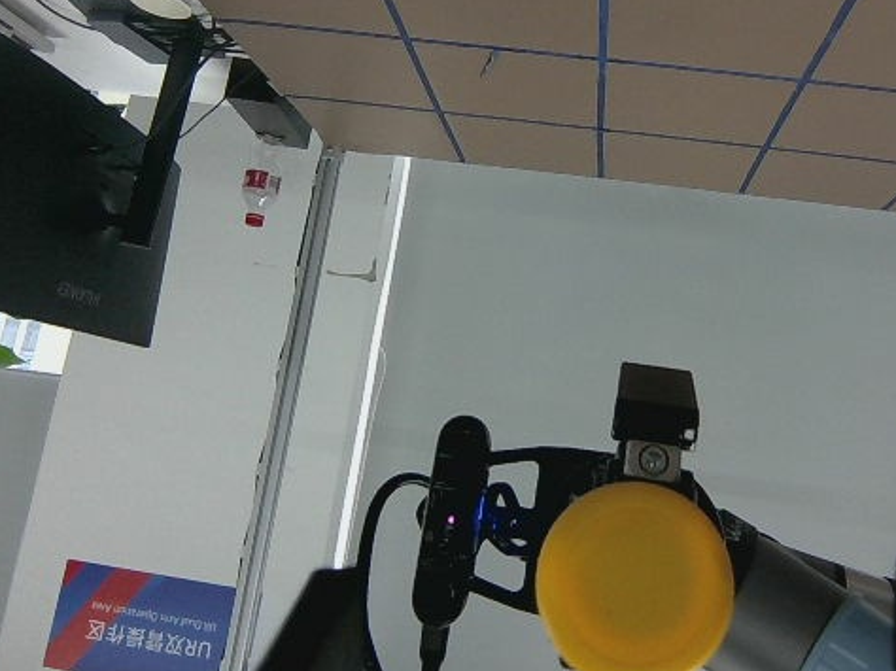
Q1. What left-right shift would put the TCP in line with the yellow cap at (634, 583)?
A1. Right by 1.1 cm

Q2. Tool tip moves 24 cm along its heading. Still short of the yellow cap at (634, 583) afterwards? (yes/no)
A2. No

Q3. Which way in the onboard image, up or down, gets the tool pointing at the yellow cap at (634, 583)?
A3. Down

